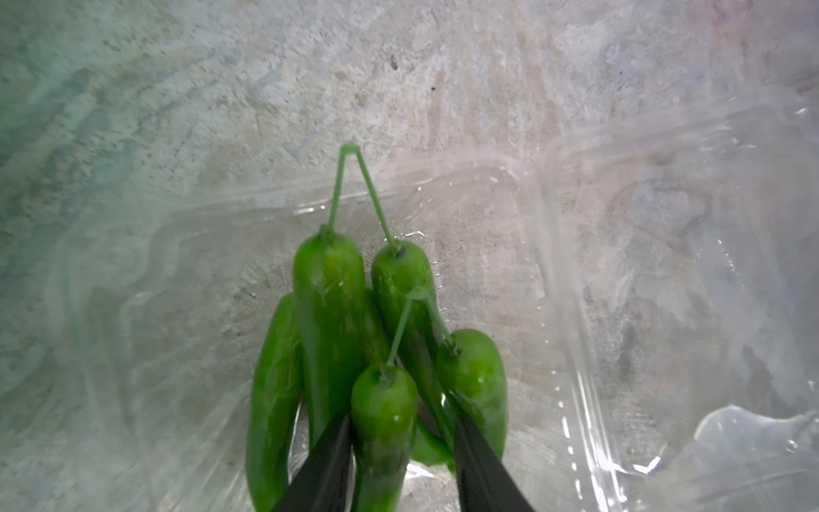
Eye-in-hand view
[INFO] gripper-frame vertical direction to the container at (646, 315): down
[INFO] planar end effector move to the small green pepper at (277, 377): 42 mm left, 12 mm up
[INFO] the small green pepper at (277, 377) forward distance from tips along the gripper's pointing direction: 7 mm
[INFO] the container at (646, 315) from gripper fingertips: 188 mm
